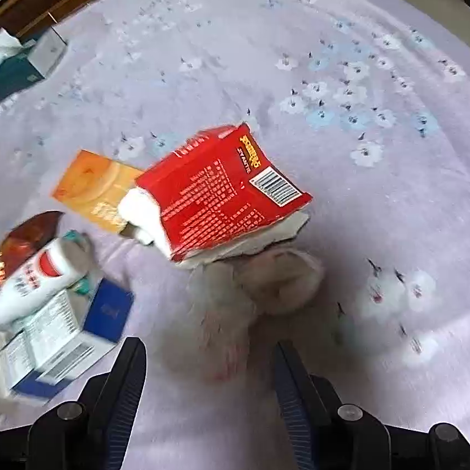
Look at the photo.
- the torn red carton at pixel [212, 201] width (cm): 8.8
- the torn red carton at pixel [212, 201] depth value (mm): 197
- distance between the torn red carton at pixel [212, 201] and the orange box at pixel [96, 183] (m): 0.089
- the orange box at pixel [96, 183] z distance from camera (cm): 22.6
